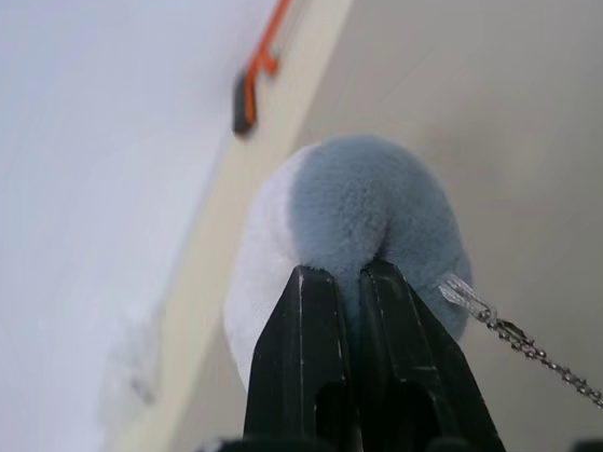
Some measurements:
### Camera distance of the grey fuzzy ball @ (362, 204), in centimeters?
Roughly 9.2 cm.

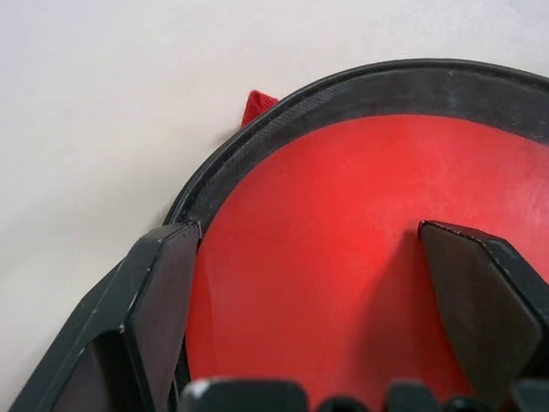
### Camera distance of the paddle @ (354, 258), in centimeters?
Roughly 10.7 cm.

